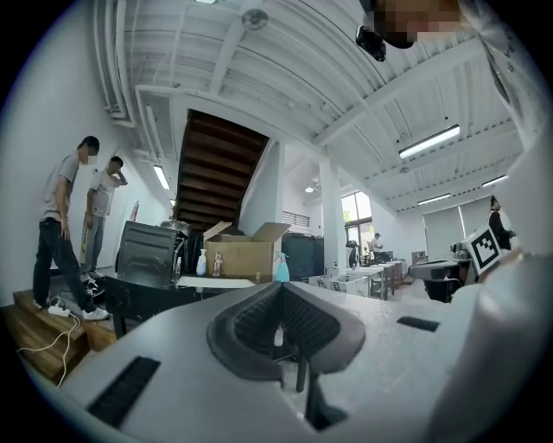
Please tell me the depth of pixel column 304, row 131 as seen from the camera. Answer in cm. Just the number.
180.0
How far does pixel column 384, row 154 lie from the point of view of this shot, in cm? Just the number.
203.4
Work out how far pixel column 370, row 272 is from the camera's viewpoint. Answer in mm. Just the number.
1672
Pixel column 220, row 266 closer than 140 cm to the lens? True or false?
true
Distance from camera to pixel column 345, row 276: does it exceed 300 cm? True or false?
false
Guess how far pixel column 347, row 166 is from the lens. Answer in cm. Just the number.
245.5
